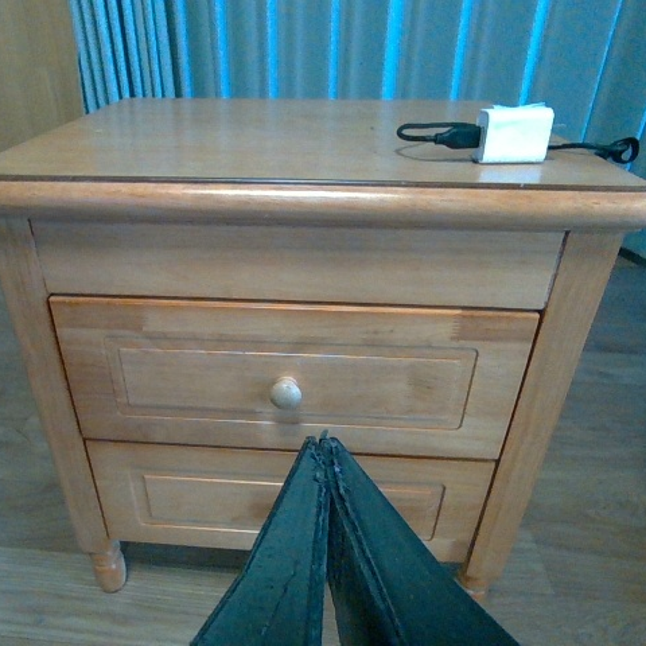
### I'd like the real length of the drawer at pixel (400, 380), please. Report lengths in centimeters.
36.7 centimeters

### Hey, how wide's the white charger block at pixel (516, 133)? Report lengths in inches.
2.0 inches

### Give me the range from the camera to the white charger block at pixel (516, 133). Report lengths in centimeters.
37.2 centimeters

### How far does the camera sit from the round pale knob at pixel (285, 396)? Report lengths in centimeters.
41.8 centimeters

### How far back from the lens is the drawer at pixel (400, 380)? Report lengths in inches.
16.7 inches

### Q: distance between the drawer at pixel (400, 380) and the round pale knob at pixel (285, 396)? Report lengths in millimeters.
92 millimeters

